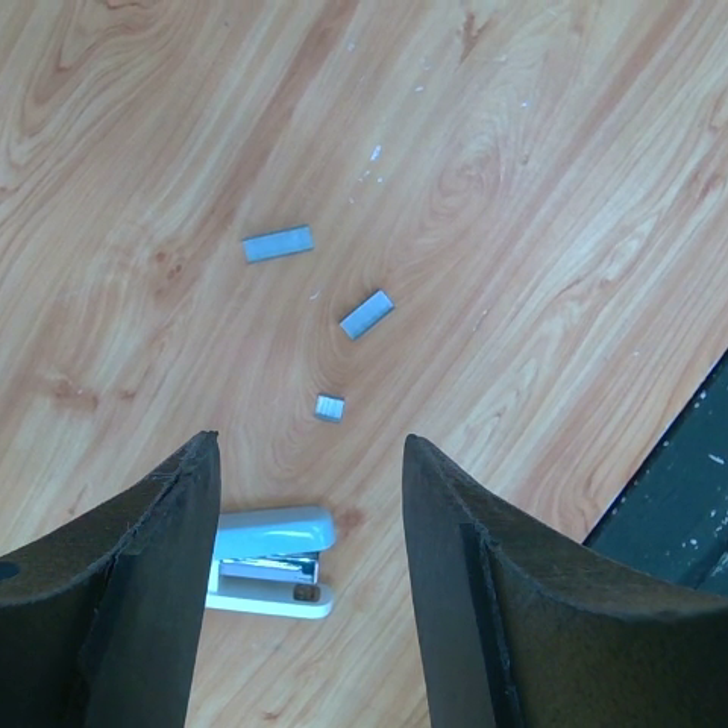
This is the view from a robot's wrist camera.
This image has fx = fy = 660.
Q1. The stapler @ column 269, row 542 within 32 cm of the fingers' ends? Yes or no?
A1. yes

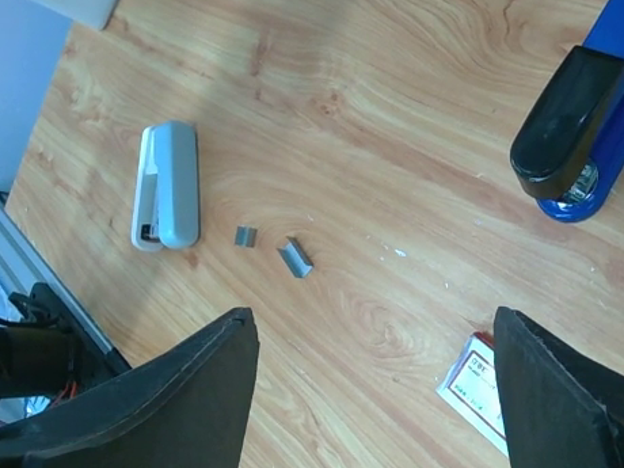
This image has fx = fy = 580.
Q2. The stapler @ column 585, row 124 within 10 cm of the fingers' ends? Yes or no?
A2. no

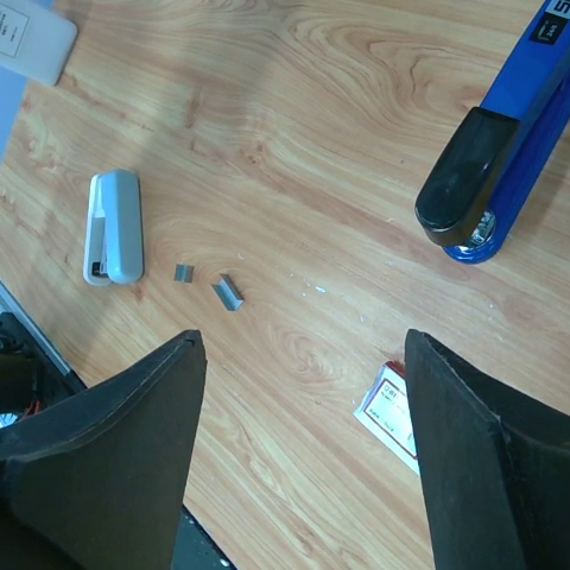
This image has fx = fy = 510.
Q3. The stapler @ column 474, row 190 within 10 cm of the fingers' ends? Yes or no?
A3. no

